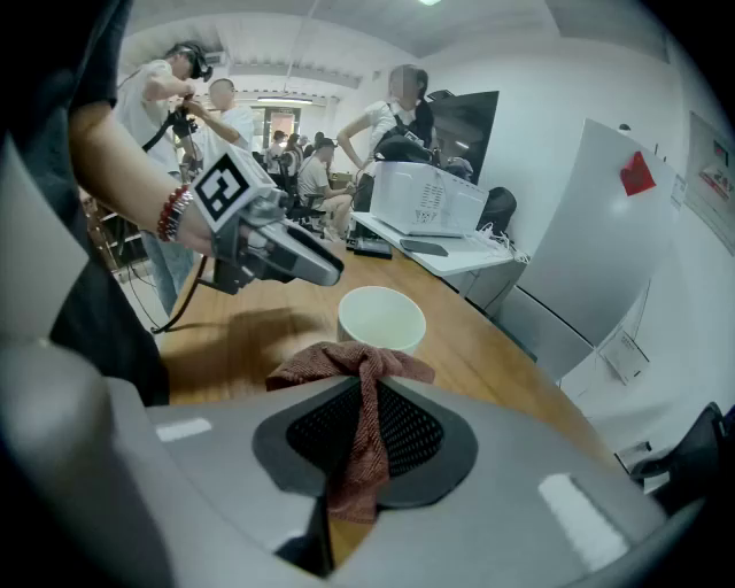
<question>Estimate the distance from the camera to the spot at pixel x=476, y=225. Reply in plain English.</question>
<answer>The camera is 728 millimetres from the spot at pixel x=476, y=225.</answer>
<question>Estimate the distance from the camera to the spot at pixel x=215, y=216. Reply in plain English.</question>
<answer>The camera is 136 millimetres from the spot at pixel x=215, y=216.</answer>
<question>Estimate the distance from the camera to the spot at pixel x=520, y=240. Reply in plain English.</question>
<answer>The camera is 971 millimetres from the spot at pixel x=520, y=240.</answer>
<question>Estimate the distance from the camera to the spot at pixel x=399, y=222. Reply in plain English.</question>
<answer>The camera is 626 millimetres from the spot at pixel x=399, y=222.</answer>
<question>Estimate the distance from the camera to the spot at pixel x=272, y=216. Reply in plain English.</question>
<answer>The camera is 180 millimetres from the spot at pixel x=272, y=216.</answer>
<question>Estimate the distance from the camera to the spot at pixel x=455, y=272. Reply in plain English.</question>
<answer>The camera is 491 millimetres from the spot at pixel x=455, y=272.</answer>
